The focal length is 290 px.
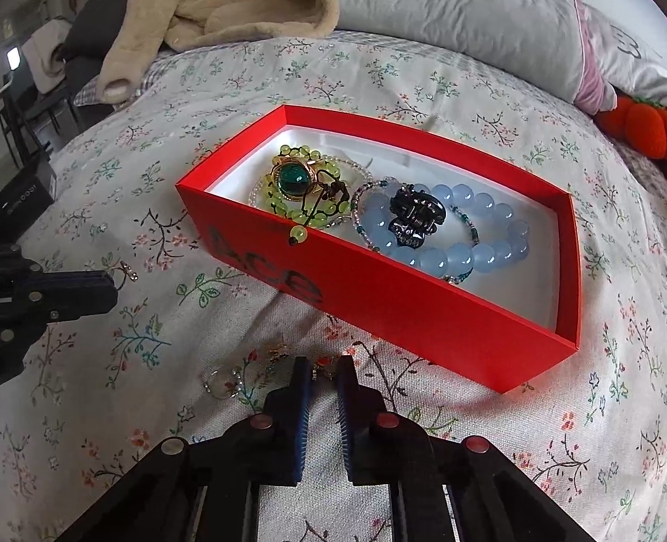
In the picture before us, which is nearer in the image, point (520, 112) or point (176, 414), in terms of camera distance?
point (176, 414)

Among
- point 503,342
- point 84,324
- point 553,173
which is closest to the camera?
point 503,342

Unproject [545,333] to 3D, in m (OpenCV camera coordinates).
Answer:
(0.065, 0.018, 0.071)

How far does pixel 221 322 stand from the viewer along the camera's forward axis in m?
0.14

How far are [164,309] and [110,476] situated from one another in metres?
0.10

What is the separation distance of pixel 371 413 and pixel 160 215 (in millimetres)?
186

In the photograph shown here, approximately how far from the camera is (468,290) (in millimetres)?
104

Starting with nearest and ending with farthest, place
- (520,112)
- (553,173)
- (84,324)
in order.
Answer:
(84,324)
(553,173)
(520,112)

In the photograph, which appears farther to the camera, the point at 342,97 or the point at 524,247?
the point at 342,97

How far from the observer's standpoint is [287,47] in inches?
13.48

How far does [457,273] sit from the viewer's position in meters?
0.10

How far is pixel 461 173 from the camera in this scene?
0.445 feet

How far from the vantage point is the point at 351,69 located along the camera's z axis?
0.32 metres

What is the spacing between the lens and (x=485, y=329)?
8.5 centimetres

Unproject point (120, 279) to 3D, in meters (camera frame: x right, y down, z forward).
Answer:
(-0.138, 0.003, 0.152)

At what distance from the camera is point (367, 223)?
0.12 metres

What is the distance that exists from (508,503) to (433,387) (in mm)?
71

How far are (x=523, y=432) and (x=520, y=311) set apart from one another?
0.197 feet

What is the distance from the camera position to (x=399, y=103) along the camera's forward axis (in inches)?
11.55

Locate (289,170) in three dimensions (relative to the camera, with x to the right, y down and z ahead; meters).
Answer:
(-0.021, -0.049, 0.133)

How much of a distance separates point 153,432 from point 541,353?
165 millimetres

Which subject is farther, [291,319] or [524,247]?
[291,319]

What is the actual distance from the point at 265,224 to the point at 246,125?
20.5 cm
